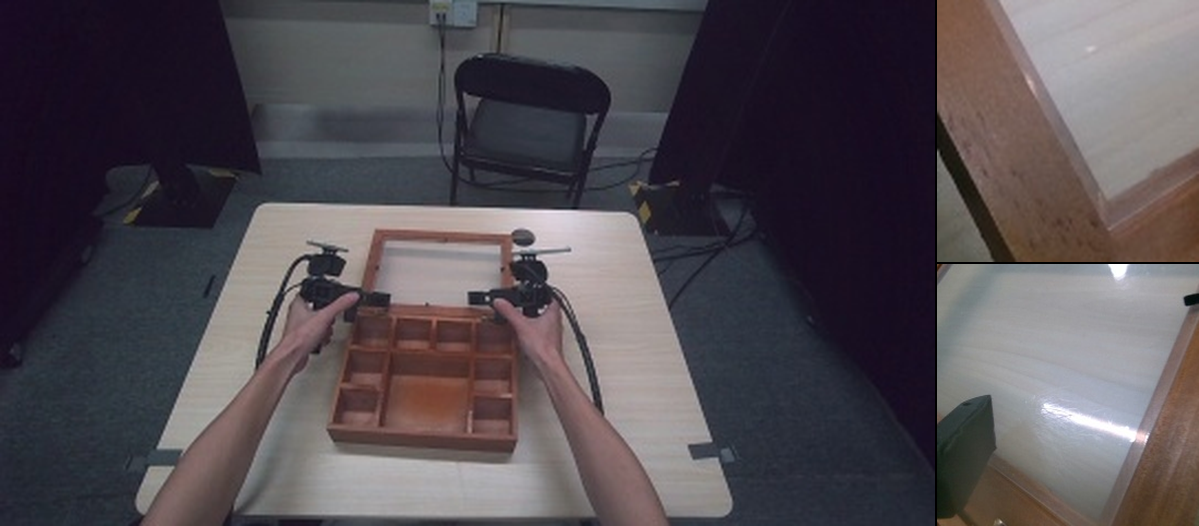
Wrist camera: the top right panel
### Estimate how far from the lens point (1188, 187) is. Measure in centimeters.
Around 9.1cm.

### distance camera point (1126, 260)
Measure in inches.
Around 3.1in.

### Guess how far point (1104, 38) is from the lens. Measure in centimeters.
It's about 16.7cm away.

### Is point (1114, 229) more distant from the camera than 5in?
nope

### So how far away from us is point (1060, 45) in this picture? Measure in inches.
That's 6.2in.

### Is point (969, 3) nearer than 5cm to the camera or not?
nope

